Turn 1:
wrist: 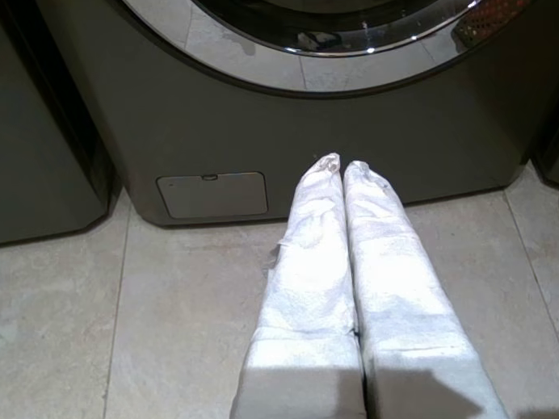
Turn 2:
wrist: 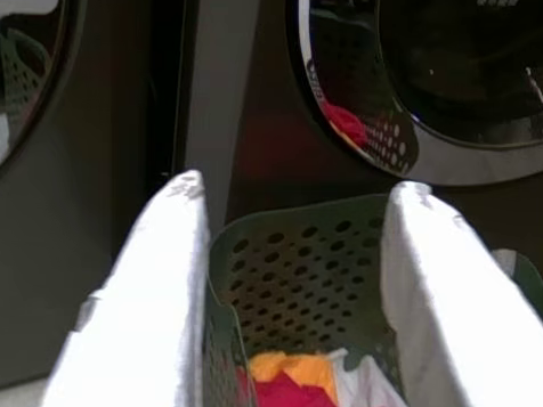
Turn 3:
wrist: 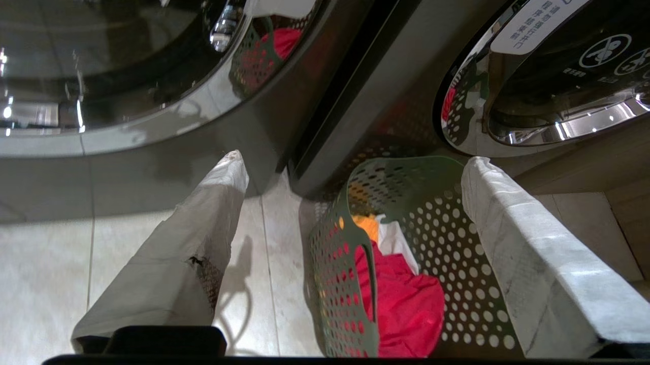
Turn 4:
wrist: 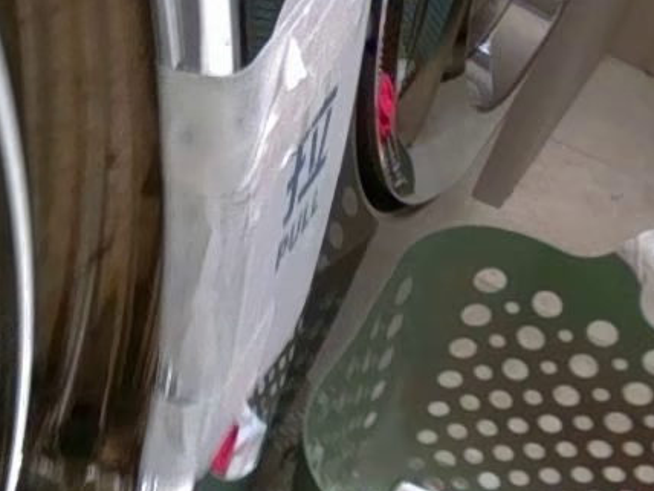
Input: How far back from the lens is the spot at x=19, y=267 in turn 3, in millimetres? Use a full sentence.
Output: Relative to the camera, the spot at x=19, y=267 in turn 3 sits at a depth of 571 mm.
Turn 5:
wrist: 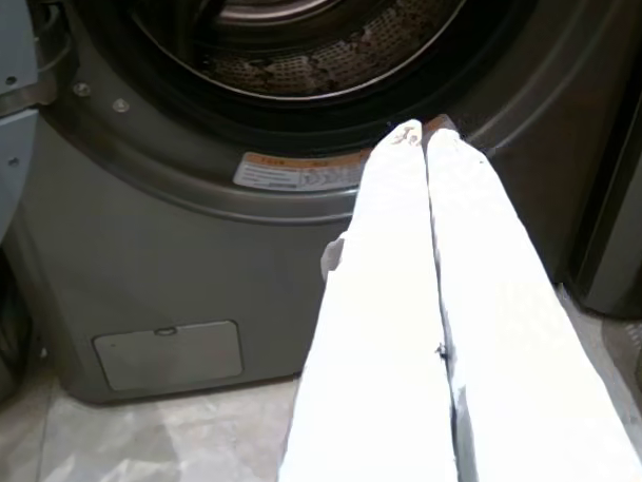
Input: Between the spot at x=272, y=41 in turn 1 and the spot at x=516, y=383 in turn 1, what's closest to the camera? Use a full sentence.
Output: The spot at x=272, y=41 in turn 1 and the spot at x=516, y=383 in turn 1 differ in depth, and the closer of them is the spot at x=272, y=41 in turn 1.
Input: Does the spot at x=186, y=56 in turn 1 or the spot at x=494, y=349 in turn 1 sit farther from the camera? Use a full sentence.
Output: As for the spot at x=186, y=56 in turn 1 and the spot at x=494, y=349 in turn 1, the farther away is the spot at x=494, y=349 in turn 1.
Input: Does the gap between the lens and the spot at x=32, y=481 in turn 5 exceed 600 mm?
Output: yes
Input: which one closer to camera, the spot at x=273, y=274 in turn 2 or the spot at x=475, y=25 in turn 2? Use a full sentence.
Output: Weighing the spot at x=273, y=274 in turn 2 against the spot at x=475, y=25 in turn 2 for camera distance, the nearer is the spot at x=475, y=25 in turn 2.
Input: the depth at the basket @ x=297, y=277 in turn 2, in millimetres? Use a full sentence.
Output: From the lens, the basket @ x=297, y=277 in turn 2 is about 832 mm away.
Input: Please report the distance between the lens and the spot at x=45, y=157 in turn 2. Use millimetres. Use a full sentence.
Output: Looking through the camera, the spot at x=45, y=157 in turn 2 is about 650 mm away.
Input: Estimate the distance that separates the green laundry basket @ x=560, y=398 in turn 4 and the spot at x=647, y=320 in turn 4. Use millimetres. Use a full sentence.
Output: Measured in 3D, the distance from the green laundry basket @ x=560, y=398 in turn 4 to the spot at x=647, y=320 in turn 4 is 84 mm.
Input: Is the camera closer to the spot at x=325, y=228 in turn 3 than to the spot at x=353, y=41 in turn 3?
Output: no
